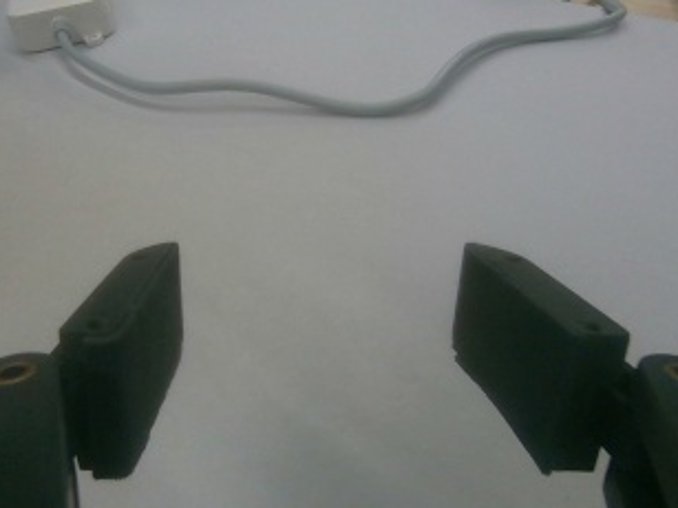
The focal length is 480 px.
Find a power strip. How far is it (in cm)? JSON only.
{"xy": [49, 1], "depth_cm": 34.5}
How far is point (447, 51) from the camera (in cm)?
31.5
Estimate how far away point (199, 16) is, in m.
0.36
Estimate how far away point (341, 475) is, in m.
0.16
